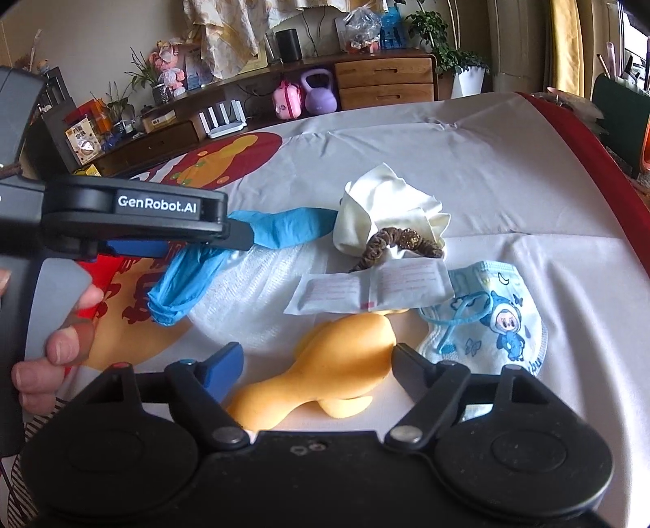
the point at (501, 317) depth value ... 0.159 meters.
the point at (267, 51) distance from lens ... 1.393 meters.
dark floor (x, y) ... No dark floor visible.
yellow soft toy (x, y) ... (345, 374)
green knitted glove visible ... False.
